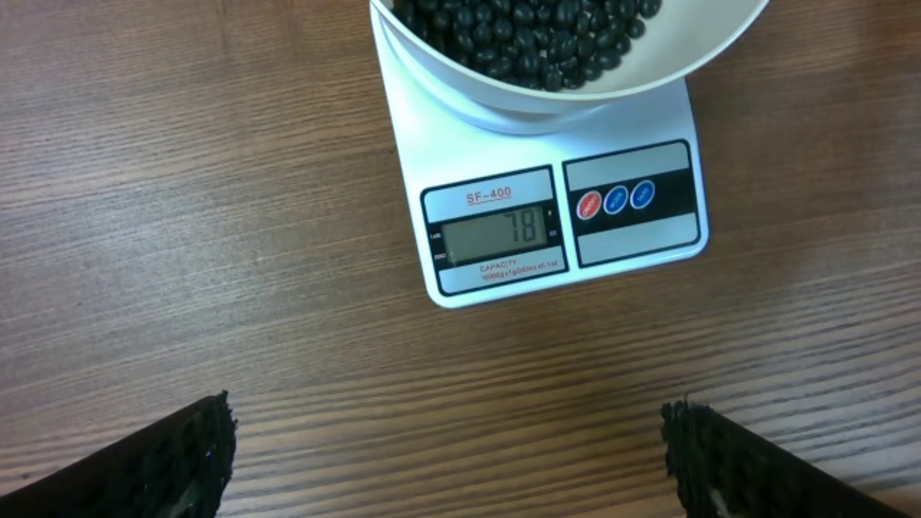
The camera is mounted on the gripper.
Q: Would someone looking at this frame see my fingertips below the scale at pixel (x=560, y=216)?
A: yes
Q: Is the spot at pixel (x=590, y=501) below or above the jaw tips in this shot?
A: below
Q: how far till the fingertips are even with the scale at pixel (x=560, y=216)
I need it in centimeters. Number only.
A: 15.3
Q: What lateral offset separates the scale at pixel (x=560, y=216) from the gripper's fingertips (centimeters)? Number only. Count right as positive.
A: 5.0
